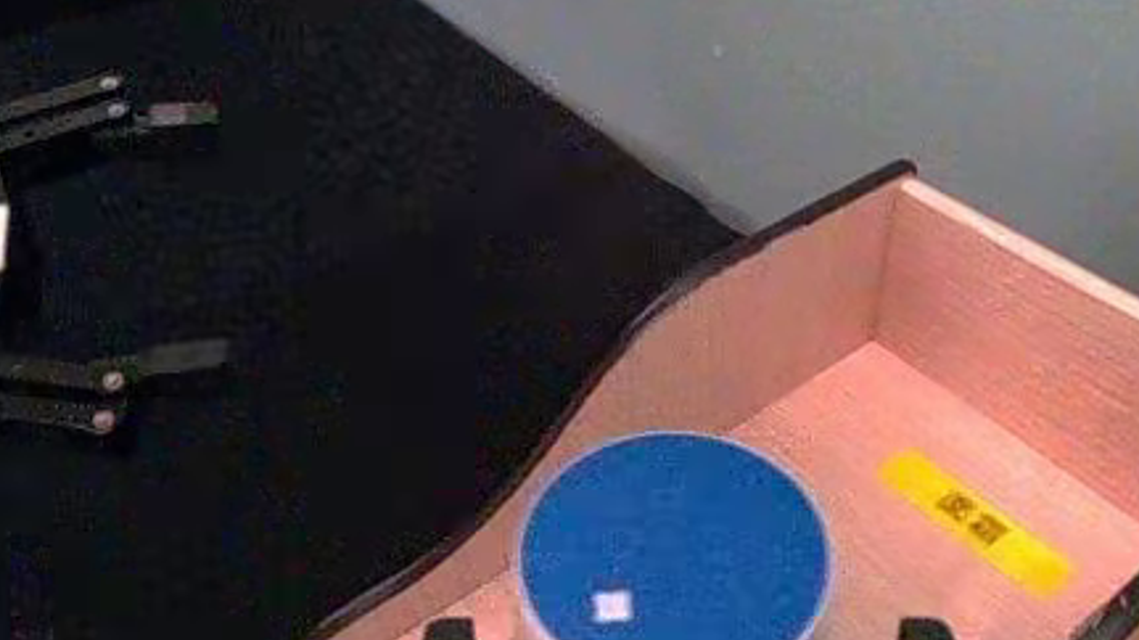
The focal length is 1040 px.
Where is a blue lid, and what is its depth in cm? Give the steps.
Pixel: (672, 572)
Edge pixels: (521, 560), (828, 560)
Apparent size = 828 − 521 = 307 px
True size ≈ 4.9 cm
Depth = focal length × true size / apparent size = 1040 × 4.9 / 307 = 16.6 cm
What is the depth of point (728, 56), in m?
0.446
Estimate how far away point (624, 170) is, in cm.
52.5
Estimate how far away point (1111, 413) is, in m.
0.238
